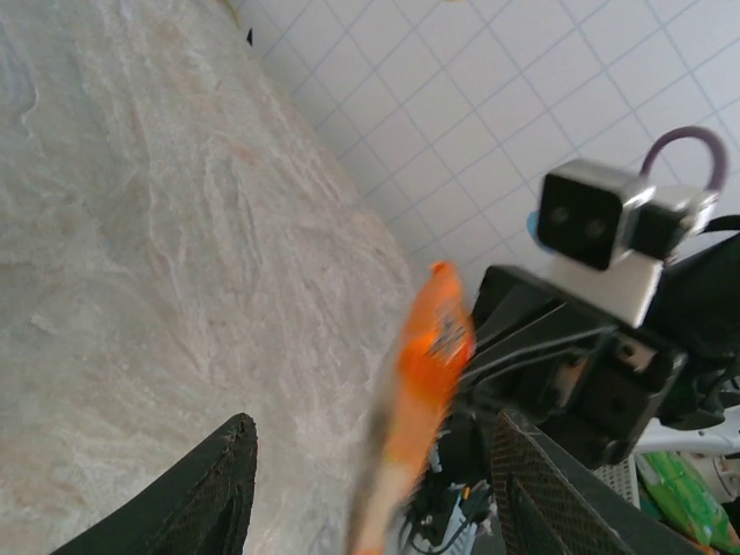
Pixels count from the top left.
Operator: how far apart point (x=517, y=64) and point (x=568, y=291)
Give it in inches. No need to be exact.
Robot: 20
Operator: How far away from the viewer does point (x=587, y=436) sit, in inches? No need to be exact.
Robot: 8
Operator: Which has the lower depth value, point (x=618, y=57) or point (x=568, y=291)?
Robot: point (x=568, y=291)
